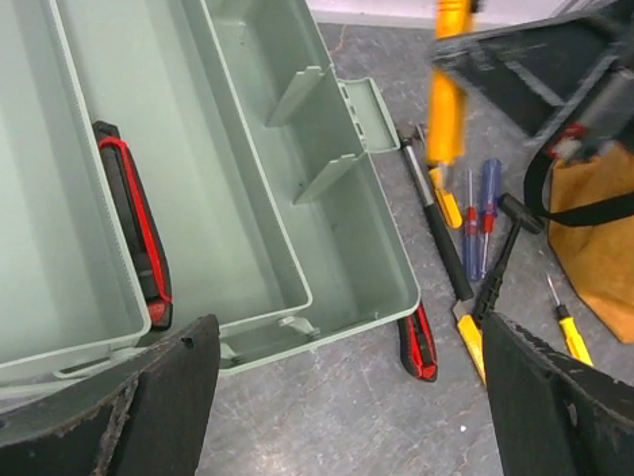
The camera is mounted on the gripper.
What's the z-distance of the surface at (479, 200) from the camera (centimeters)?
=> 72 cm
does the surface at (127, 0) sit closer to the lens than the surface at (446, 455) does
True or false?
=> true
How much is the distance from the surface at (127, 0) to the surface at (252, 386) (centimeters)?
=> 36 cm
